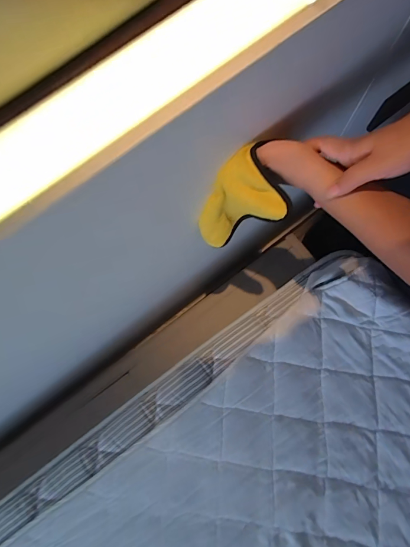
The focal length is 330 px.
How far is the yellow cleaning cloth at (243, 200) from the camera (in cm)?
45.4
